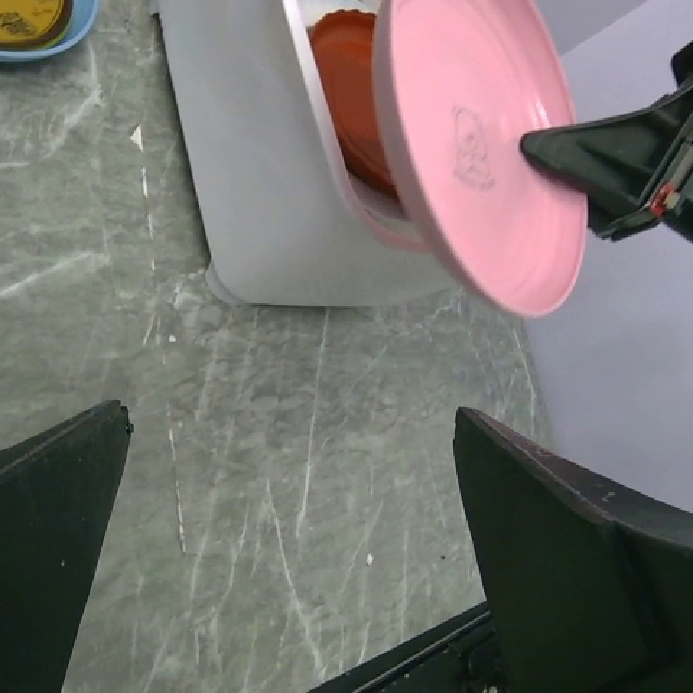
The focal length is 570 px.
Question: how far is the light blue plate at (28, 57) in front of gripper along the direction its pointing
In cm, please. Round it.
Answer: 29 centimeters

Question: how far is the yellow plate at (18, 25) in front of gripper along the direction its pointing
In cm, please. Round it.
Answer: 32 centimeters

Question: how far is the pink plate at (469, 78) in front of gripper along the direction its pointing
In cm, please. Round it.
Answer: 23 centimeters

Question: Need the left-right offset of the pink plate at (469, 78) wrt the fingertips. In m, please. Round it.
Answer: 0.09 meters to the right

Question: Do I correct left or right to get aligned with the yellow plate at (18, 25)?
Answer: left

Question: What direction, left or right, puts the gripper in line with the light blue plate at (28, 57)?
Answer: left

